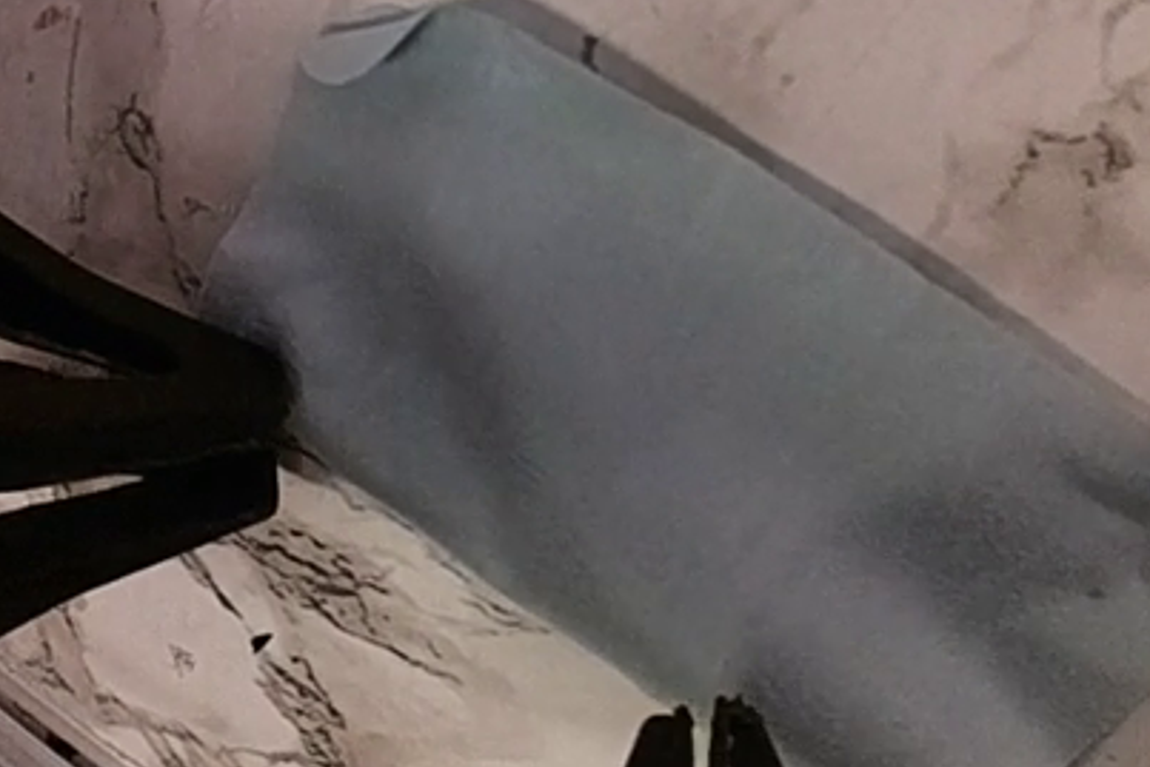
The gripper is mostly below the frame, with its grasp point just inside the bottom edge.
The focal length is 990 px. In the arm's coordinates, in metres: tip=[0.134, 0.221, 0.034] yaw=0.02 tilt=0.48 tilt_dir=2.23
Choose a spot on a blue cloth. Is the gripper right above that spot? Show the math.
Blue cloth: at (714, 494)
Where the gripper would land: (759, 653)
Offset right in the picture ≈ -0.006 m
Offset up in the picture ≈ 0.021 m
Picture right, in the arm's axes = (cos(yaw), sin(yaw)) = (cos(0.02), sin(0.02)) = (1.000, 0.020)
Picture up, in the arm's axes = (-sin(yaw), cos(yaw)) = (-0.020, 1.000)
Move = offset right × picture right + offset up × picture up = -0.006 × (1.000, 0.020) + 0.021 × (-0.020, 1.000) = (-0.006, 0.021) m
Target = tip + move = (0.134, 0.221) + (-0.006, 0.021) = (0.128, 0.242) m
Distance to move = √((-0.006)² + 0.021²) = 0.022 m
Lined up (within 0.02 m)? 0.022 ≥ 0.02, so no
